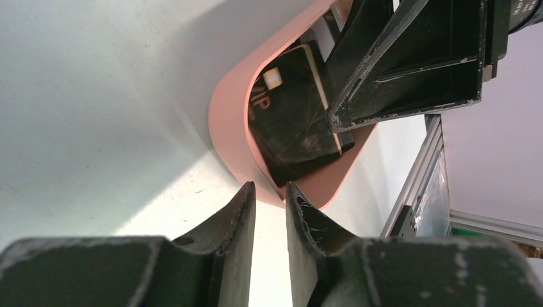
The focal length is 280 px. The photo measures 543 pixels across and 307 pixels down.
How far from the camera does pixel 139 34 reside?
0.13m

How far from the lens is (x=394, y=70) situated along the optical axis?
14.7 cm

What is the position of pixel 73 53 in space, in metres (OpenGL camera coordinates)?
(-0.084, 0.043, -0.115)

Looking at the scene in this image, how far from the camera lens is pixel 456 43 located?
0.14 metres

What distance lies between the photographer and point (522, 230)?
0.57 metres

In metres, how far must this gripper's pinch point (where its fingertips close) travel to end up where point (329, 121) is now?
0.05

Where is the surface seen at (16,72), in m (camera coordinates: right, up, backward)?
(-0.097, 0.031, -0.104)

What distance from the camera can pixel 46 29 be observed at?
0.11 m

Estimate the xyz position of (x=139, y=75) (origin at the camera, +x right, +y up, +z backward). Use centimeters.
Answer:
(-6.6, 3.9, -13.5)

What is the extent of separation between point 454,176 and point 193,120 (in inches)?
25.00

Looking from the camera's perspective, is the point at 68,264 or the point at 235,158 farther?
the point at 235,158

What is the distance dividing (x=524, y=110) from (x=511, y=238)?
0.30m

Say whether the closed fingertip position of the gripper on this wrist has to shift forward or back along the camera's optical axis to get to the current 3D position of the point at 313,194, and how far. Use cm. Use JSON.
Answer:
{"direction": "forward", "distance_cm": 3.8}

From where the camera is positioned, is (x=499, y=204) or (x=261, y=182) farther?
(x=499, y=204)

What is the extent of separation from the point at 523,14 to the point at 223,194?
205 millimetres

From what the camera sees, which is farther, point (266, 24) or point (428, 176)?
point (428, 176)

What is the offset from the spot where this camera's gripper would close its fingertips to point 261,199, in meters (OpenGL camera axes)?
(-0.006, -0.011, -0.028)

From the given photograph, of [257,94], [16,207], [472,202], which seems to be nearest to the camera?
[16,207]

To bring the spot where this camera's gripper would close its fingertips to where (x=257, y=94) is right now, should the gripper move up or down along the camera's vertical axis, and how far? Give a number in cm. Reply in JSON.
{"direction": "up", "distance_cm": 5.6}

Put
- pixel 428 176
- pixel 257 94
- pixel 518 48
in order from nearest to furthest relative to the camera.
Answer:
pixel 257 94
pixel 518 48
pixel 428 176

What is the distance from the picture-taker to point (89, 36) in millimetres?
119

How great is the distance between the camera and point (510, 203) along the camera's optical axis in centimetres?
56.6

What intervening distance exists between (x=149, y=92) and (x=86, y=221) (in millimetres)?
68

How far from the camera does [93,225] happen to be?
0.13 meters

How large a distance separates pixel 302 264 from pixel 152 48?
12.8 cm

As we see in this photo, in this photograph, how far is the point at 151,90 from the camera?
14.0 cm

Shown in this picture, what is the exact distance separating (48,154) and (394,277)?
0.442ft
